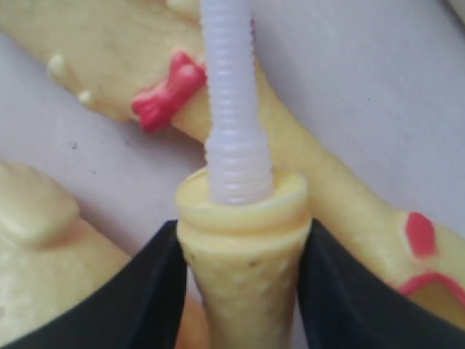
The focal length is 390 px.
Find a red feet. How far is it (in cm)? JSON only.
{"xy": [156, 103], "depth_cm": 12.4}
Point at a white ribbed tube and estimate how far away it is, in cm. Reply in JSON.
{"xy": [236, 144], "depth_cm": 9.0}
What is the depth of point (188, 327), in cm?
11.2
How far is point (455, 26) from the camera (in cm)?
17.6
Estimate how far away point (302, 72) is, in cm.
17.4
